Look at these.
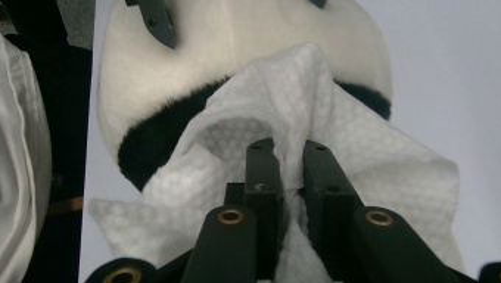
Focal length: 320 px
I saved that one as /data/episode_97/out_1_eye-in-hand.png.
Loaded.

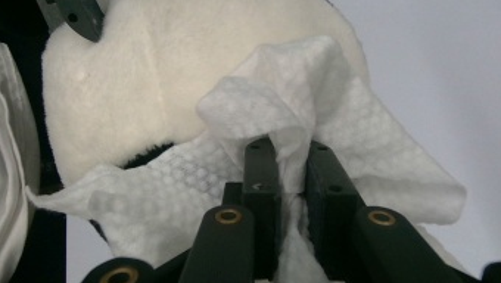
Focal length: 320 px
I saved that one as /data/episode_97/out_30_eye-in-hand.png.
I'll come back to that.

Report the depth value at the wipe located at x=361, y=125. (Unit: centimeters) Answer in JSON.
{"value_cm": 10.8}
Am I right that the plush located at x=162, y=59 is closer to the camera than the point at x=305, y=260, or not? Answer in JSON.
{"value": false}
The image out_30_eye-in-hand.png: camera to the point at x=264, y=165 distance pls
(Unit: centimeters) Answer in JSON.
{"value_cm": 8.5}
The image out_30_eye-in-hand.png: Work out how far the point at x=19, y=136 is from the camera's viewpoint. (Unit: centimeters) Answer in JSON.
{"value_cm": 28.7}
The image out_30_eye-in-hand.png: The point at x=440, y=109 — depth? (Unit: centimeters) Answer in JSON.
{"value_cm": 23.8}
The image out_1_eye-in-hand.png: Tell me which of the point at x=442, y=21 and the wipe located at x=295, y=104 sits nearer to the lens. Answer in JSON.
{"value": "wipe located at x=295, y=104"}
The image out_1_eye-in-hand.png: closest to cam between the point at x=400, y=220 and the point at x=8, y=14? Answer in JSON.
{"value": "point at x=400, y=220"}
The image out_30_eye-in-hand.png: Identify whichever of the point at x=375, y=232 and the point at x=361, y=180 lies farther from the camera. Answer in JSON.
{"value": "point at x=361, y=180"}
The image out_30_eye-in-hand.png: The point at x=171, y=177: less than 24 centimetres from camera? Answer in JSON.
{"value": true}
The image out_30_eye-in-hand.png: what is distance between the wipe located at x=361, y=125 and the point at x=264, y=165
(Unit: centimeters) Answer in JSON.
{"value_cm": 4.2}
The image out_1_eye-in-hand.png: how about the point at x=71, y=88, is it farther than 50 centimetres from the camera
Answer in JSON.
{"value": false}
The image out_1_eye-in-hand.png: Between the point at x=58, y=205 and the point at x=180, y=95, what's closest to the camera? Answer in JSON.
{"value": "point at x=180, y=95"}
